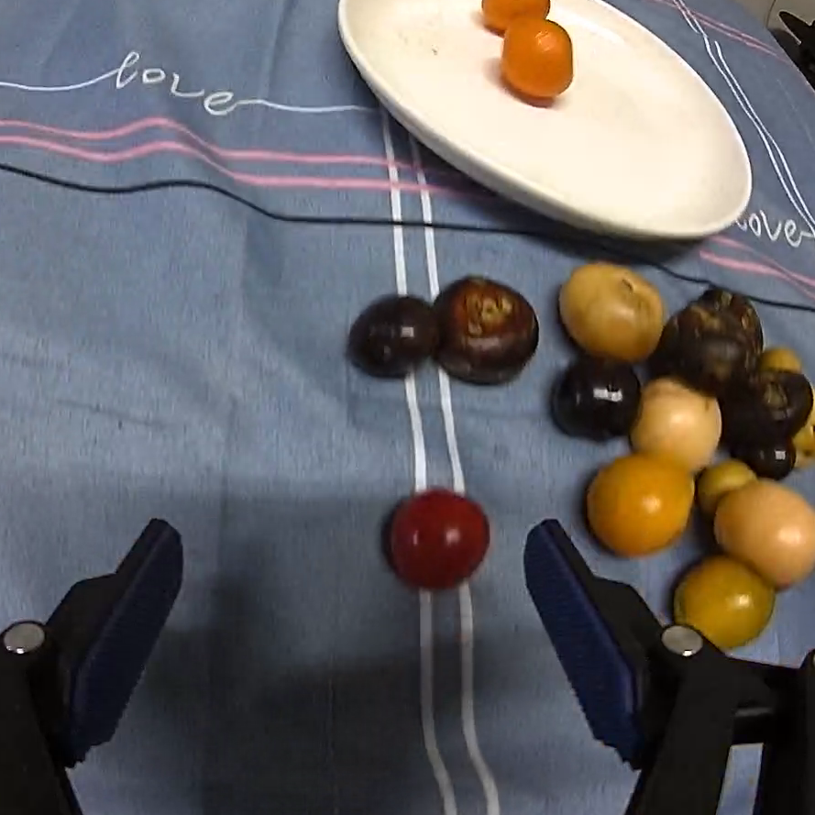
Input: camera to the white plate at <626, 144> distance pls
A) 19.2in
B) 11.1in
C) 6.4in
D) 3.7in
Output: B
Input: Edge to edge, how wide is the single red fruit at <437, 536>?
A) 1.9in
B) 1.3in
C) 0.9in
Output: B
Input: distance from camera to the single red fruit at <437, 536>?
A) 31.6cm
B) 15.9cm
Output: B
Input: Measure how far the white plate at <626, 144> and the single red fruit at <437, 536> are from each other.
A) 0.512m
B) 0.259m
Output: B
